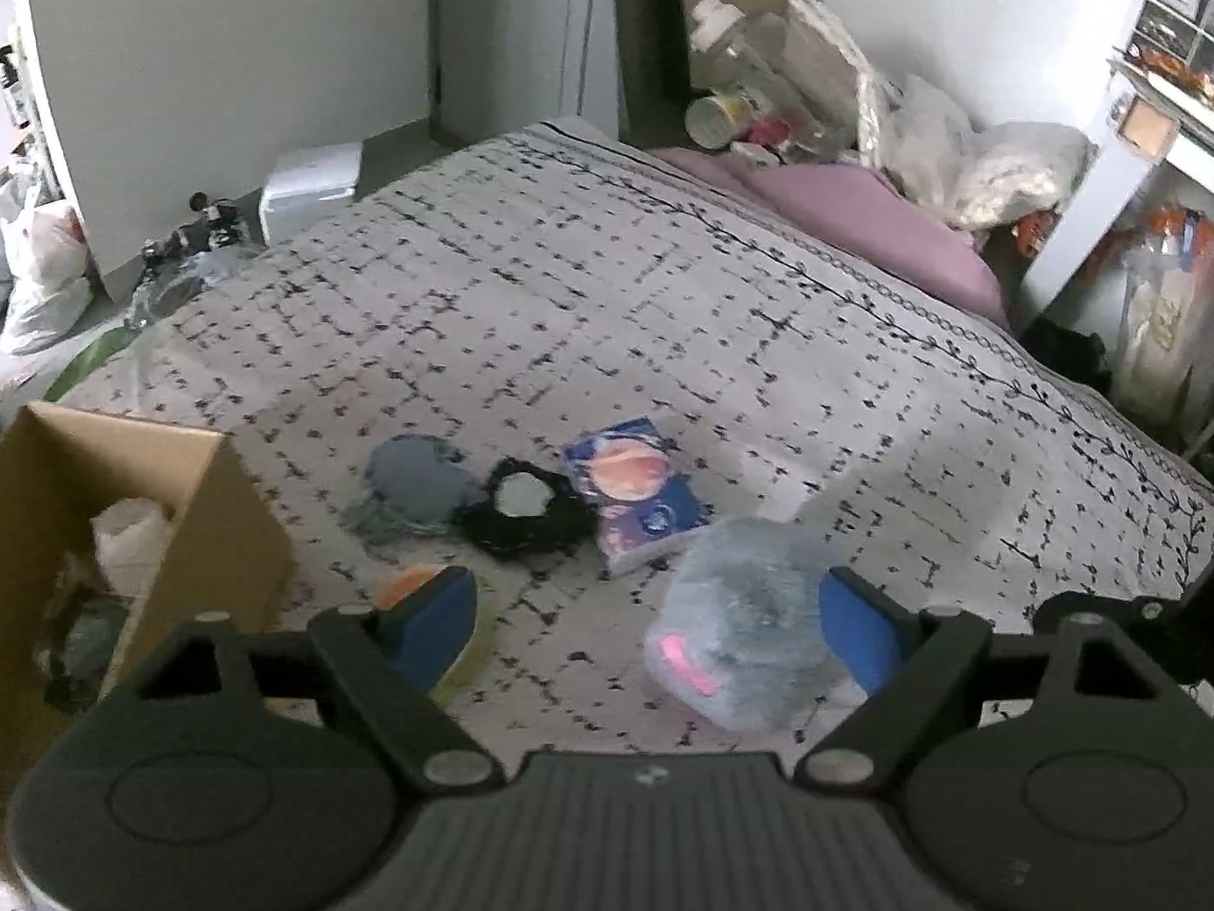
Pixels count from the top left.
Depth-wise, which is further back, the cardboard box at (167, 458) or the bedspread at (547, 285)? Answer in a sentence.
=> Of the cardboard box at (167, 458) and the bedspread at (547, 285), the one sitting further away is the bedspread.
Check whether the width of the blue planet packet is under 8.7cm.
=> Yes.
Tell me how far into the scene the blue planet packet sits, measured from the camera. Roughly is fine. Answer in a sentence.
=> The z-distance from the camera to the blue planet packet is 32cm.
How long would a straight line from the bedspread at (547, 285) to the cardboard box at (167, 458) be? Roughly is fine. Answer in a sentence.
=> Taking depth into account, the bedspread at (547, 285) and the cardboard box at (167, 458) are 27cm apart.
